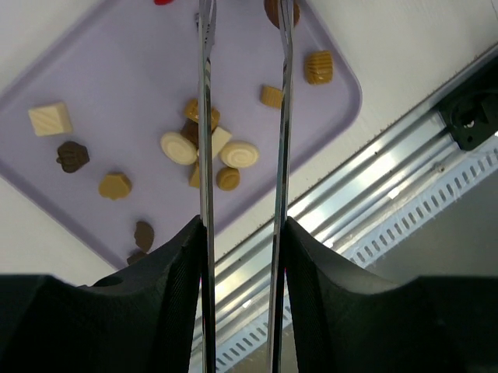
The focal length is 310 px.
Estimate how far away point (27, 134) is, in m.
0.271
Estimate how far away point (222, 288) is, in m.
0.355
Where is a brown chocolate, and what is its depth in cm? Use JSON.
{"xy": [73, 155], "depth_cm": 26.8}
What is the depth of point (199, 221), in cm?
13.8
